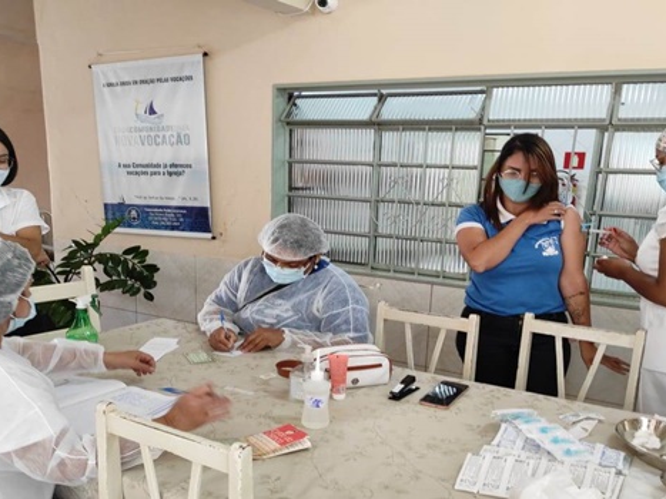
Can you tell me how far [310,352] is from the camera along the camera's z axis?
4.73ft

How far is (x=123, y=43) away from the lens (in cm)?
338

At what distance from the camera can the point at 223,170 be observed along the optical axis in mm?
3191

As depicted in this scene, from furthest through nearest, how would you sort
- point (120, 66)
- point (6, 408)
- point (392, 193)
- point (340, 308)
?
point (120, 66) → point (392, 193) → point (340, 308) → point (6, 408)

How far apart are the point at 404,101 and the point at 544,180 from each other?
1.18 m

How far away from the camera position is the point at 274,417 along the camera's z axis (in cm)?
130

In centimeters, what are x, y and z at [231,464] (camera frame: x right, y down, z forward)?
(-16, 33, 77)

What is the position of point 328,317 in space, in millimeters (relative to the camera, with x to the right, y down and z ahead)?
(-17, 256, 1888)

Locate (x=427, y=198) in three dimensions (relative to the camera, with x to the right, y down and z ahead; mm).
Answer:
(514, -277, 2752)

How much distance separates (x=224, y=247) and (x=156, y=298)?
74 cm

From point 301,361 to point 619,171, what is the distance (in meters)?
1.76

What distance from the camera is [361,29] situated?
2657 mm

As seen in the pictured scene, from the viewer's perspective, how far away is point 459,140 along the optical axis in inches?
104

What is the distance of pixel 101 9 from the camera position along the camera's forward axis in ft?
11.2

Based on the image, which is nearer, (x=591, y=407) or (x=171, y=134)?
(x=591, y=407)

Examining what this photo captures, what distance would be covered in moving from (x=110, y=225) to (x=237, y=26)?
4.79ft

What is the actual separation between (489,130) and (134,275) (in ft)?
7.75

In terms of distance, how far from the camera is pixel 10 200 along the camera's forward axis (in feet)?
6.85

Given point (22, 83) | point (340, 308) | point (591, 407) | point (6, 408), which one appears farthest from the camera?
point (22, 83)

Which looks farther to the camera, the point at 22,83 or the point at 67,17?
the point at 22,83

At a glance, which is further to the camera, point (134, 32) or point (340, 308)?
point (134, 32)

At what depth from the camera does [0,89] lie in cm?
472

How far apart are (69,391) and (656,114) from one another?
2.54m
